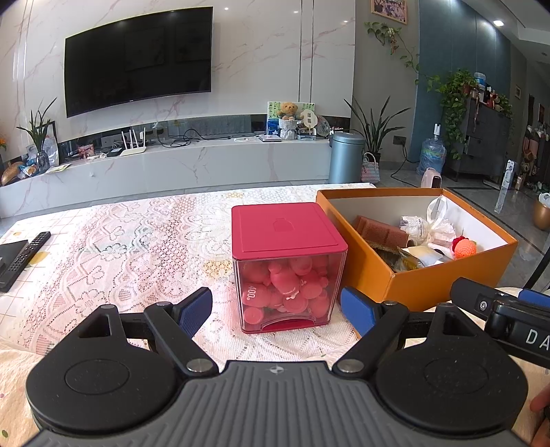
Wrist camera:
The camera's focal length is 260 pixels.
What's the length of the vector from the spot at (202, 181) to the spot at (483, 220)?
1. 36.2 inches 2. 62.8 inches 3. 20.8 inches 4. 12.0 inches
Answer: 2
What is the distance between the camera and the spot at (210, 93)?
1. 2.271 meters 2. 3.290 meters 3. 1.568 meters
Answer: 3
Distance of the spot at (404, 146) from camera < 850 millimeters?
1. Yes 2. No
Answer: 2
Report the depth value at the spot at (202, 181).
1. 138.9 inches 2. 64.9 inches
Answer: 2
